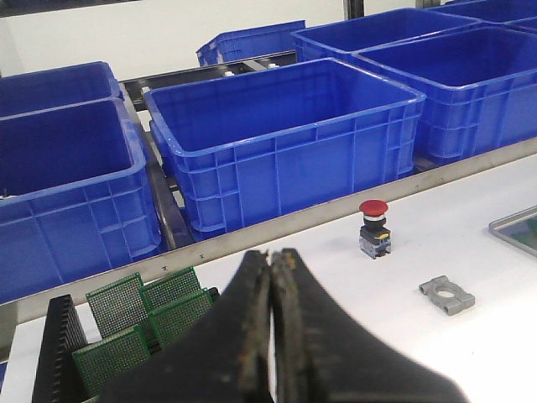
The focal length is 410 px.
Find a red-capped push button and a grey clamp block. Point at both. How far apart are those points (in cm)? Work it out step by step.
Red-capped push button: at (372, 207), depth ~ 57.4 cm
Grey clamp block: at (461, 300), depth ~ 47.7 cm
Gap in the image plane ~ 12.7 cm
Depth gap = 57.4 - 47.7 = 9.7 cm
Total distance = sqrt(gap in the image plane**2 + depth gap**2) = sqrt(12.7**2 + 9.7**2) = 16.0 cm
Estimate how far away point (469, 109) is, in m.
0.738
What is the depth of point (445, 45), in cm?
104.4
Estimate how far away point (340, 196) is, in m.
0.713
